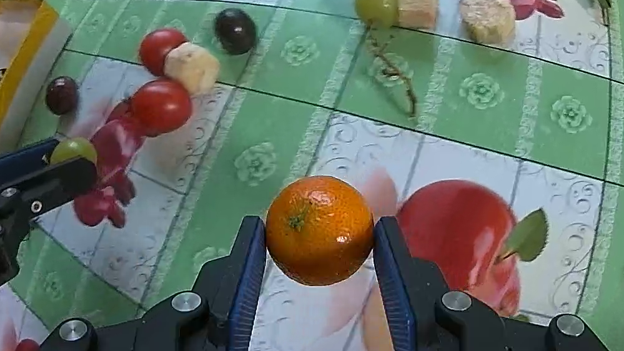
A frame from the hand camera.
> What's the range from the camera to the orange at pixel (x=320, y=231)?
That's 10.9 centimetres.
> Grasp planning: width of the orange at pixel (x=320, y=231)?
Something like 3.3 centimetres.
